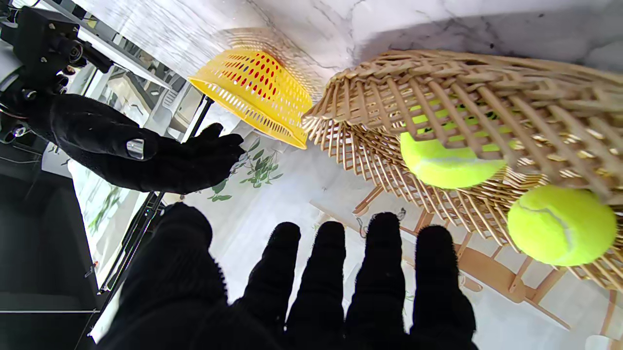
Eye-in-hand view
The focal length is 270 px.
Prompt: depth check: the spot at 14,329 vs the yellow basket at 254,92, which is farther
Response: The spot at 14,329 is the more distant one.

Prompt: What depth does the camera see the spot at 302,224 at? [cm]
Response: Maybe 81.0 cm.

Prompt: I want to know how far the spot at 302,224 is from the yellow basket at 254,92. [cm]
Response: Best guess: 55.6 cm.

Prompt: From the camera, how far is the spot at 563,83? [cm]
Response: The depth is 11.5 cm.

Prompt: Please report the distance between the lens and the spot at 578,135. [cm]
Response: It's 10.4 cm away.

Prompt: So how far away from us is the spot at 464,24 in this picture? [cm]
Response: I'd say 14.5 cm.

